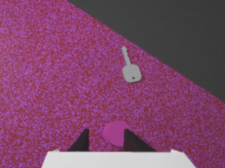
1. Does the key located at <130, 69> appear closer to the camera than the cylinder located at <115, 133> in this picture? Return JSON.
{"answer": false}
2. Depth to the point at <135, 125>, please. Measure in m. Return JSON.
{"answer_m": 0.287}
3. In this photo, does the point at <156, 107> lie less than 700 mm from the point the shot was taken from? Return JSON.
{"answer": true}
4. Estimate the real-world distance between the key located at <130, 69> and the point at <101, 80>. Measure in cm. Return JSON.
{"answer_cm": 4.9}
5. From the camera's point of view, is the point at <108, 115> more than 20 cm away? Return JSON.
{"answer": true}
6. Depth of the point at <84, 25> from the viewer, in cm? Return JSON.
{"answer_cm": 31.0}
